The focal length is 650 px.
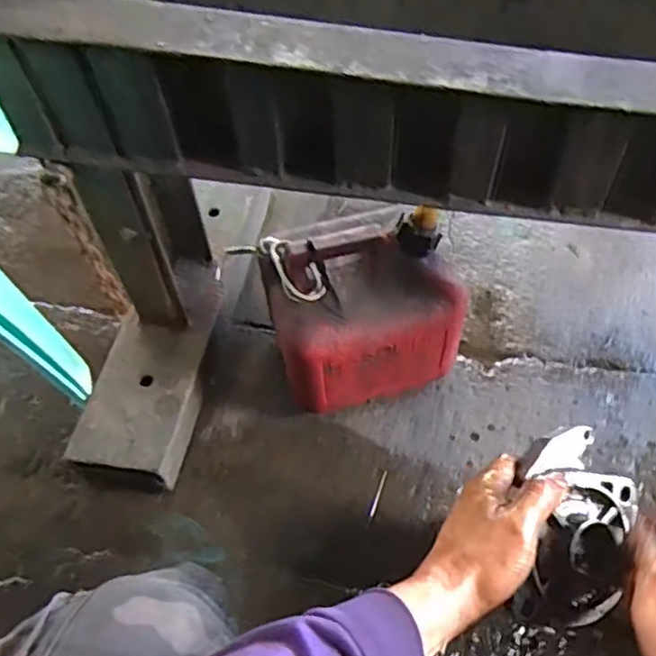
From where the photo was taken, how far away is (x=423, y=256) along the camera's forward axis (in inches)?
32.55

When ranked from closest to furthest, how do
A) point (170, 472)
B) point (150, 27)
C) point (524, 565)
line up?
point (524, 565) → point (150, 27) → point (170, 472)

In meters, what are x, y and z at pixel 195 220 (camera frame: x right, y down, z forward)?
(-0.187, -0.153, 1.016)

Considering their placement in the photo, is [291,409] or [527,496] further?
[291,409]

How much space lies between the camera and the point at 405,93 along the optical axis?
1.765ft

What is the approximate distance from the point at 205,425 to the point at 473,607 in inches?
24.60

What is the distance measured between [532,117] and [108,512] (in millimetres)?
707

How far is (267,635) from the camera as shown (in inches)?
14.14

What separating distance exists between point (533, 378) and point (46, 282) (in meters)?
0.88

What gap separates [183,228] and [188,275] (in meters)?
0.07

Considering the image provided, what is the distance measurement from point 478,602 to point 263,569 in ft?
1.59

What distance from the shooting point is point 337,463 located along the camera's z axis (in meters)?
0.91

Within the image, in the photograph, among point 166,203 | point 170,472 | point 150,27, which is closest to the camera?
point 150,27

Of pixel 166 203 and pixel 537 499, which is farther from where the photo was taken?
pixel 166 203

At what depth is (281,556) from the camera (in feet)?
2.75

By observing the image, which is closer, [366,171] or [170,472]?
[366,171]

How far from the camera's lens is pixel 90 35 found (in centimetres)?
55.5

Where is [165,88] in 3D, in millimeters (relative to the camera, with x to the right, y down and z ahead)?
(-129, -195, 586)

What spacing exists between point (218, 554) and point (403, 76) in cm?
61.2

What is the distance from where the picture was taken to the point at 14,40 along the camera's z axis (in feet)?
1.87

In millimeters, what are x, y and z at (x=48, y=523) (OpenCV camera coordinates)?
(-356, 258, 881)

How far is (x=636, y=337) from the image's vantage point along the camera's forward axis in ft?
3.29

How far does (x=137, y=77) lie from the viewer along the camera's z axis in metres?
0.57
